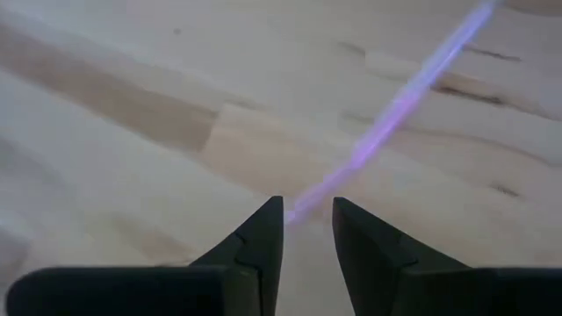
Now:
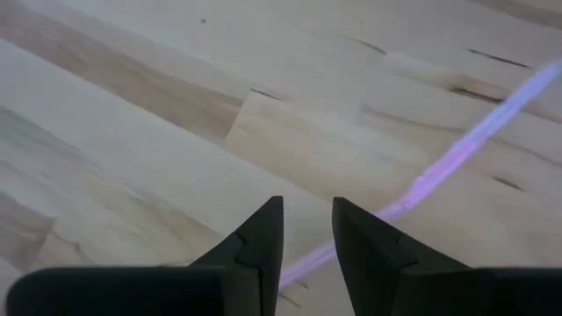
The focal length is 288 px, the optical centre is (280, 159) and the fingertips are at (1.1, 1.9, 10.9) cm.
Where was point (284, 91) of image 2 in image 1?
[261, 100]
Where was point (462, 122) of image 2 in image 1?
[450, 124]
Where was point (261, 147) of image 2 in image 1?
[236, 160]
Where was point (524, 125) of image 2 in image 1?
[517, 123]
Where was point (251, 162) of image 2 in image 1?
[226, 176]
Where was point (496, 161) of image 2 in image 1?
[490, 165]
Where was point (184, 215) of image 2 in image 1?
[160, 232]
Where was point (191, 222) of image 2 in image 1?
[167, 240]
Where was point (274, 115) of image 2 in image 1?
[250, 125]
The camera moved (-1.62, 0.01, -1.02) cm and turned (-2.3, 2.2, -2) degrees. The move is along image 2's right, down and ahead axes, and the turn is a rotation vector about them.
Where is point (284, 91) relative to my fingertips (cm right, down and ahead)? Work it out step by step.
Same point in image 1: (261, 100)
Lens distortion: small
With the camera's turn undone = (261, 100) rotated by (2.3, -2.2, 2) degrees = (252, 87)
Parallax in x = 252 − 284 = -32 px
Pixels from centre = 252 − 280 = -28 px
Depth = (focal length × move right − pixels from centre × move ahead) ÷ parallax = (288 × (-1.62) − (-28) × (-1.02)) ÷ (-32) = (-466.56 − 28.56) ÷ (-32) = -495.12 ÷ (-32) = 15.5 cm
Right of the camera = (x − centre x) × depth ÷ focal length = (284 − 280) × 15.5 ÷ 288 = 0.2 cm
Down from the camera = (y − centre y) × depth ÷ focal length = (91 − 159) × 15.5 ÷ 288 = -3.7 cm
From the fingertips = (right, down, depth) − fingertips = (0.2, -3.7, 15.5) − (1.1, 1.9, 10.9) = (-0.9, -5.6, 4.6) cm
Between the fingers? no
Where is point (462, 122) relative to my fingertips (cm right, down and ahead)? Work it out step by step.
Same point in image 1: (450, 124)
Lens distortion: small
With the camera's turn undone = (450, 124) rotated by (2.3, -2.2, 2) degrees = (438, 119)
Parallax in x = 438 − 462 = -24 px
Pixels from centre = 438 − 280 = 158 px
Depth = (focal length × move right − pixels from centre × move ahead) ÷ parallax = (288 × (-1.62) − 158 × (-1.02)) ÷ (-24) = (-466.56 − (-161.16)) ÷ (-24) = -305.4 ÷ (-24) = 12.7 cm
Right of the camera = (x − centre x) × depth ÷ focal length = (462 − 280) × 12.7 ÷ 288 = 8.0 cm
Down from the camera = (y − centre y) × depth ÷ focal length = (122 − 159) × 12.7 ÷ 288 = -1.6 cm
From the fingertips = (right, down, depth) − fingertips = (8.0, -1.6, 12.7) − (1.1, 1.9, 10.9) = (6.9, -3.5, 1.8) cm
Between the fingers? no
